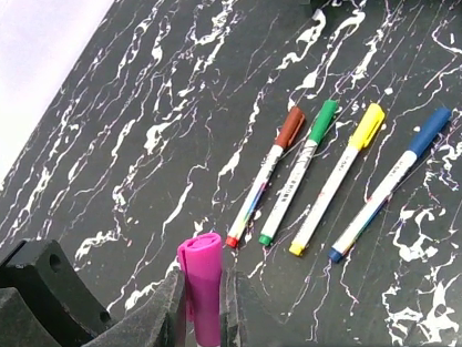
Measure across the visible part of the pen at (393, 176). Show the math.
True span ~ 14.3 cm
Opposite edges: (331, 258), (447, 108)
Apparent span = sqrt((447 - 331)**2 + (258 - 108)**2) = 190 px
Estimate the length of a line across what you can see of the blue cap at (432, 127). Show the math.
True span ~ 4.2 cm
Opposite edges: (413, 152), (447, 109)
Apparent span = sqrt((447 - 413)**2 + (152 - 109)**2) = 55 px
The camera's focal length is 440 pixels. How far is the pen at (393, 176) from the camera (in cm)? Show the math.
Depth = focal length * true span / apparent span = 440 * 14.3 / 190 = 33.1 cm
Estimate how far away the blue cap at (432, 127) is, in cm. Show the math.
Depth = focal length * true span / apparent span = 440 * 4.2 / 55 = 33.6 cm
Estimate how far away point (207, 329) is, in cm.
14.9
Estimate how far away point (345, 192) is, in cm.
35.2
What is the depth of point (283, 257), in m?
0.36
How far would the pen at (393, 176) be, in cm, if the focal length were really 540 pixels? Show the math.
Depth = focal length * true span / apparent span = 540 * 14.3 / 190 = 40.6 cm
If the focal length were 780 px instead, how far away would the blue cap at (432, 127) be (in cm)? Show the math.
Depth = focal length * true span / apparent span = 780 * 4.2 / 55 = 59.6 cm
